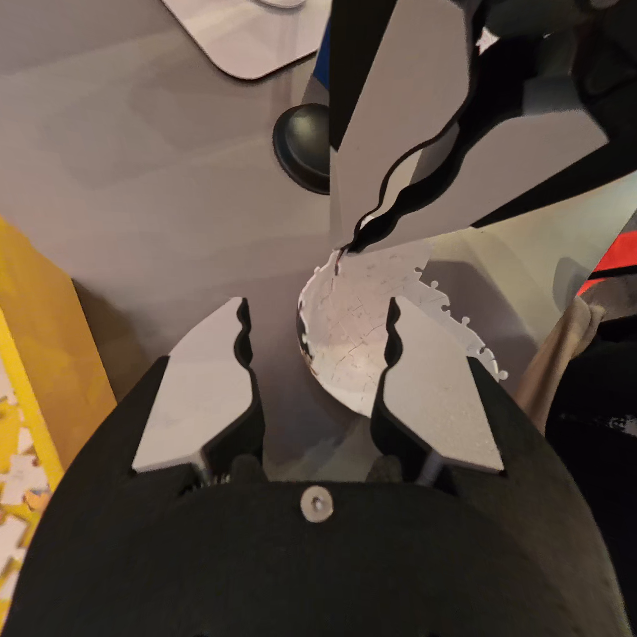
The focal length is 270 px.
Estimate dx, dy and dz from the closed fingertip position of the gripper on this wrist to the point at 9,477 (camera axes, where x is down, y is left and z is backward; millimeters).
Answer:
(102, 177, -10)

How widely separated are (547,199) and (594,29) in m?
0.038

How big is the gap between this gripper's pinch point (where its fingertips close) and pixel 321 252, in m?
0.112

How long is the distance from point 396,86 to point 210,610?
0.111m

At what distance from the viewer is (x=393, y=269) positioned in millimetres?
202

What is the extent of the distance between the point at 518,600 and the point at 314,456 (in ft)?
0.633

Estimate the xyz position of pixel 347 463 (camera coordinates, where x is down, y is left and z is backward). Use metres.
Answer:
(0.121, -0.024, -0.223)

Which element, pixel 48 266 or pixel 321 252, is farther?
pixel 321 252

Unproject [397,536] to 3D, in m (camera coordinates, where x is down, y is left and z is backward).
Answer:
(0.037, -0.013, -0.045)

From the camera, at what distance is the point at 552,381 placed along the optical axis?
313mm

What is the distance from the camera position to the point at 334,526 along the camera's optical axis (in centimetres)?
4.6

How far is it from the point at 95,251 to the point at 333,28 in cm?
20.5

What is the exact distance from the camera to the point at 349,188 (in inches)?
3.89

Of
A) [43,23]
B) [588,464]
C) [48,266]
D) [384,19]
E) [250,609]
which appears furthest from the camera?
[588,464]

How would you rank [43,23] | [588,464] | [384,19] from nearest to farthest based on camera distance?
1. [384,19]
2. [43,23]
3. [588,464]

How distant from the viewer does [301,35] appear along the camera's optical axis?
0.866 feet

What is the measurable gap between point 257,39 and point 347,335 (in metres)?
0.287

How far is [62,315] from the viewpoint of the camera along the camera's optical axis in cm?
14.1

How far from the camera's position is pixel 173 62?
0.224 meters

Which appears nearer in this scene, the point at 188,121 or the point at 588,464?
the point at 188,121

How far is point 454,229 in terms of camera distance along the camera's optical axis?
104 mm

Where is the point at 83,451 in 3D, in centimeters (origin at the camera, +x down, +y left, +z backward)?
(3.0, 5.4, -6.1)

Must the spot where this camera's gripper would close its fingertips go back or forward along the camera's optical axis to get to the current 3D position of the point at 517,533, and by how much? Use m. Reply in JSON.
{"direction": "back", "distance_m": 0.094}

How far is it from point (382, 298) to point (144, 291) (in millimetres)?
176

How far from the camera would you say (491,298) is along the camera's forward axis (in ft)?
0.989

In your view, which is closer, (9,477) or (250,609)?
(250,609)

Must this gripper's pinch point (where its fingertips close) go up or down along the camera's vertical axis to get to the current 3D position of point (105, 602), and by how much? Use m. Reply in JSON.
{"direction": "down", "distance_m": 0.051}
